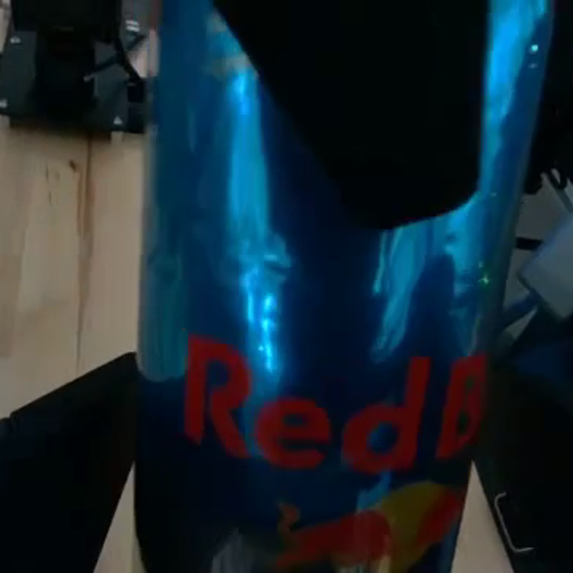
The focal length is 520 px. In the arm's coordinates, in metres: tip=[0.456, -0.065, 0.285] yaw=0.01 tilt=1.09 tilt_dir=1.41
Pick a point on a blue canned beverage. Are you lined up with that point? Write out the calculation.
Blue canned beverage: pixel (319, 319)
Where the gripper would land if lowered straight down: (315, 380)
Error right in the image ≈ -0.019 m
Error up in the image ≈ -0.023 m (measured in the arm's xy plane; from this camera angle, the point appears above the landing spot)
Image right, in the arm's axes = (cos(yaw), sin(yaw)) = (cos(0.01), sin(0.01)) = (1.000, 0.010)
Image up, in the arm's axes = (-sin(yaw), cos(yaw)) = (-0.010, 1.000)
Move = error right × image right + error up × image up = -0.019 × (1.000, 0.010) + (-0.023) × (-0.010, 1.000) = (-0.019, -0.023) m
New position = tip + move = (0.456, -0.065) + (-0.019, -0.023) = (0.437, -0.088) m
Distance to move = √((-0.019)² + (-0.023)²) = 0.030 m
Lined up (within 0.02 m)? 0.030 ≥ 0.02, so no
